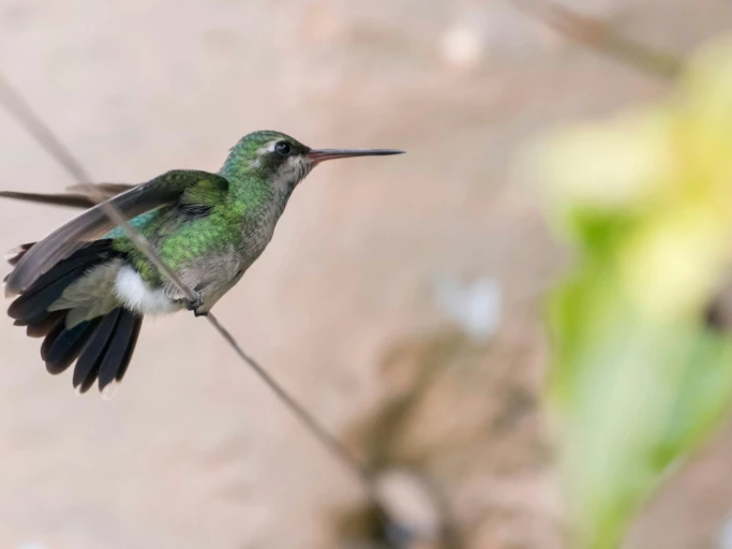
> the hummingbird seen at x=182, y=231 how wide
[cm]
3 cm
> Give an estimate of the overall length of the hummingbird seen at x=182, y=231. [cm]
8 cm
